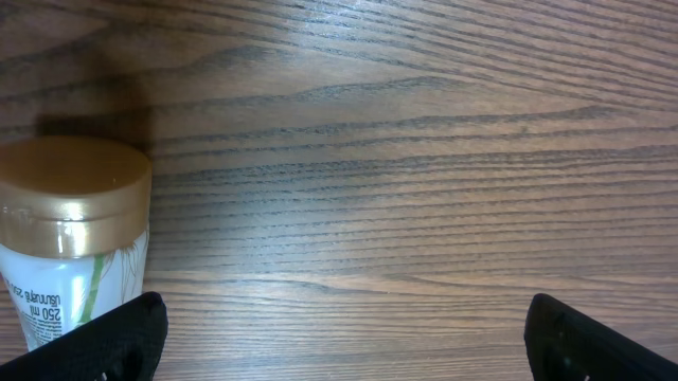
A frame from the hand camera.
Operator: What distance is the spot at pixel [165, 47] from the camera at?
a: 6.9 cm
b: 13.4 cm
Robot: b
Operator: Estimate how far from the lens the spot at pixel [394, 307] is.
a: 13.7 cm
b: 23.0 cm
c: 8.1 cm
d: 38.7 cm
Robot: b
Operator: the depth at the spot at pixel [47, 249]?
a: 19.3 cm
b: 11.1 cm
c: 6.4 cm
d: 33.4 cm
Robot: b
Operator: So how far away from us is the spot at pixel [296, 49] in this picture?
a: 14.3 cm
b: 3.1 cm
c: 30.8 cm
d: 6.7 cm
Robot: a
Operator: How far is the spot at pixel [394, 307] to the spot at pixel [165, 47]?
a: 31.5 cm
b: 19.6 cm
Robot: b
